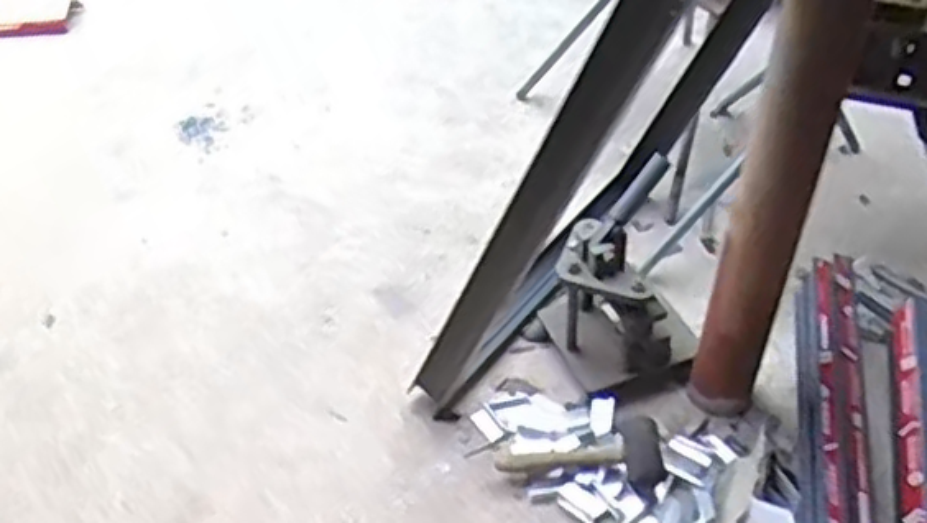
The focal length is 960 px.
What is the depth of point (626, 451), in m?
1.588
